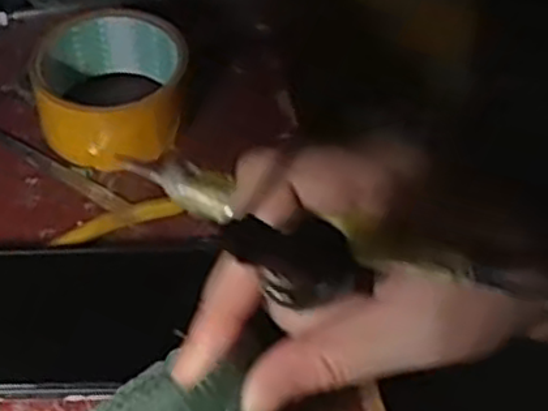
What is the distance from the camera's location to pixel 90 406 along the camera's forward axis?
0.346m

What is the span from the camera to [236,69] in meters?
0.527

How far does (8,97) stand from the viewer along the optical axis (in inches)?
19.67

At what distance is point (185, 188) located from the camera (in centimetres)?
27.0

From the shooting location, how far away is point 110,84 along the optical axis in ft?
1.670

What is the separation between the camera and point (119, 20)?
478 mm

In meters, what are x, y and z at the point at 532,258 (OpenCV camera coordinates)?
(0.081, 0.018, 0.277)

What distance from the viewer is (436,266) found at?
25.1cm

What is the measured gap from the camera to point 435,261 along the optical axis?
25.4cm

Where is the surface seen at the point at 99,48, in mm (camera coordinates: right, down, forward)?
(-105, -93, 491)

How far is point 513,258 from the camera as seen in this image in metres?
0.275
